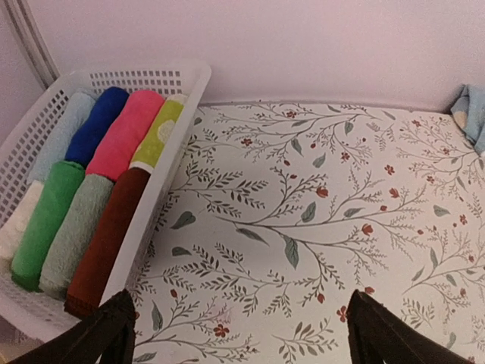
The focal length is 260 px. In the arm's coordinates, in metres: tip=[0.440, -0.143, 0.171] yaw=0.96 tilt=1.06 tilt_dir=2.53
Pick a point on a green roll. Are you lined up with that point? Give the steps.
Green roll: at (66, 176)
Where the gripper would land if lowered vertically: (242, 327)
Error right in the picture ≈ -0.203 m
Error up in the picture ≈ 0.136 m
Picture right, in the arm's axes = (cos(yaw), sin(yaw)) = (cos(0.96), sin(0.96)) = (0.574, 0.819)
Picture up, in the arm's axes = (-sin(yaw), cos(yaw)) = (-0.819, 0.574)
Move = error right × picture right + error up × picture up = -0.203 × (0.574, 0.819) + 0.136 × (-0.819, 0.574) = (-0.228, -0.088) m
Target = tip + move = (0.440, -0.143) + (-0.228, -0.088) = (0.212, -0.231) m
Distance to move = √((-0.228)² + (-0.088)²) = 0.244 m
Lined up (within 0.02 m)? 0.244 ≥ 0.02, so no
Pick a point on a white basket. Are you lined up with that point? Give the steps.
White basket: at (38, 315)
Where the gripper would land if lowered vertically: (242, 327)
Error right in the picture ≈ -0.169 m
Error up in the picture ≈ -0.018 m, ignoring height (the point only appears above the landing spot because of the viewpoint)
Picture right, in the arm's axes = (cos(yaw), sin(yaw)) = (cos(0.96), sin(0.96)) = (0.574, 0.819)
Picture up, in the arm's axes = (-sin(yaw), cos(yaw)) = (-0.819, 0.574)
Move = error right × picture right + error up × picture up = -0.169 × (0.574, 0.819) + (-0.018) × (-0.819, 0.574) = (-0.082, -0.149) m
Target = tip + move = (0.440, -0.143) + (-0.082, -0.149) = (0.358, -0.292) m
Distance to move = √((-0.082)² + (-0.149)²) = 0.170 m
Lined up (within 0.02 m)? 0.170 ≥ 0.02, so no
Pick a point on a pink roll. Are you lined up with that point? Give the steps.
Pink roll: at (115, 151)
Where the gripper would land if lowered vertically: (242, 327)
Error right in the picture ≈ -0.145 m
Error up in the picture ≈ 0.171 m
Picture right, in the arm's axes = (cos(yaw), sin(yaw)) = (cos(0.96), sin(0.96)) = (0.574, 0.819)
Picture up, in the arm's axes = (-sin(yaw), cos(yaw)) = (-0.819, 0.574)
Move = error right × picture right + error up × picture up = -0.145 × (0.574, 0.819) + 0.171 × (-0.819, 0.574) = (-0.223, -0.021) m
Target = tip + move = (0.440, -0.143) + (-0.223, -0.021) = (0.217, -0.164) m
Distance to move = √((-0.223)² + (-0.021)²) = 0.224 m
Lined up (within 0.02 m)? 0.224 ≥ 0.02, so no
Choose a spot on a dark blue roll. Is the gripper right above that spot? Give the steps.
Dark blue roll: at (108, 106)
Where the gripper would land if lowered vertically: (242, 327)
Error right in the picture ≈ -0.186 m
Error up in the picture ≈ 0.255 m
Picture right, in the arm's axes = (cos(yaw), sin(yaw)) = (cos(0.96), sin(0.96)) = (0.574, 0.819)
Picture up, in the arm's axes = (-sin(yaw), cos(yaw)) = (-0.819, 0.574)
Move = error right × picture right + error up × picture up = -0.186 × (0.574, 0.819) + 0.255 × (-0.819, 0.574) = (-0.316, -0.006) m
Target = tip + move = (0.440, -0.143) + (-0.316, -0.006) = (0.124, -0.149) m
Distance to move = √((-0.316)² + (-0.006)²) = 0.316 m
Lined up (within 0.02 m)? 0.316 ≥ 0.02, so no
